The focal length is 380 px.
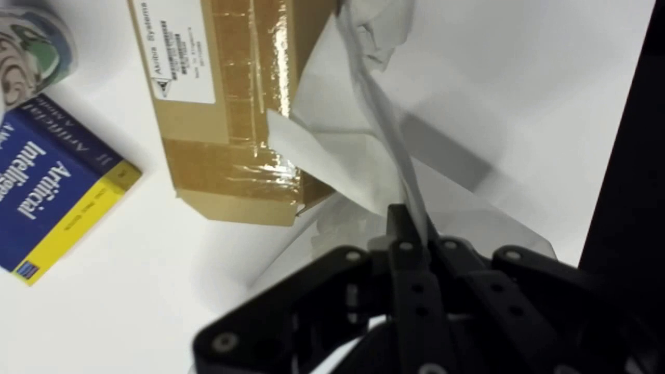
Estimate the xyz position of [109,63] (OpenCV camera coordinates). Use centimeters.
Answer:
(-19.7, -10.9, 33.4)

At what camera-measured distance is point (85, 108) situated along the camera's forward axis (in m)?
0.356

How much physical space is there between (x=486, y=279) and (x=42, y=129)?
379mm

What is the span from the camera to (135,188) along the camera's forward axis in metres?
0.400

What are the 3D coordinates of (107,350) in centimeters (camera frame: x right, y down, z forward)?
(-32.1, 23.0, 53.7)

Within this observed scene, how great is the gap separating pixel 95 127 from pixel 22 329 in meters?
0.355

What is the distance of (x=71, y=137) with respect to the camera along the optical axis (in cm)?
34.6

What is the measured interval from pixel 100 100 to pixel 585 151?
0.456 m

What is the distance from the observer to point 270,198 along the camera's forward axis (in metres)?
0.328

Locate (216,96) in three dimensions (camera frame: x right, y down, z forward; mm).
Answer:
(-89, -68, 285)

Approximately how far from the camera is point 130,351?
0.536 meters

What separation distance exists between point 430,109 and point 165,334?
0.449 metres

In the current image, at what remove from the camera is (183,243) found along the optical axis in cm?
43.7

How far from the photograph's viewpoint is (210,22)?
25.8 cm

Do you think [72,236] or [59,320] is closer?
[72,236]

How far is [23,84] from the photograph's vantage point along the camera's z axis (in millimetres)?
264

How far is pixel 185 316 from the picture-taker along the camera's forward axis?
49.8 cm

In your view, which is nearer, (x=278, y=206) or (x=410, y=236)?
(x=410, y=236)

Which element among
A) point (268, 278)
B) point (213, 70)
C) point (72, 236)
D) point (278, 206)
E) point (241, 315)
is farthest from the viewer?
point (268, 278)

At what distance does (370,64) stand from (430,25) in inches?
2.22

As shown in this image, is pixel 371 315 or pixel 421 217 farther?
pixel 421 217

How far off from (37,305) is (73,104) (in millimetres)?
307

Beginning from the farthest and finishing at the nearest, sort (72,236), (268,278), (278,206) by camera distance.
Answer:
1. (268,278)
2. (72,236)
3. (278,206)
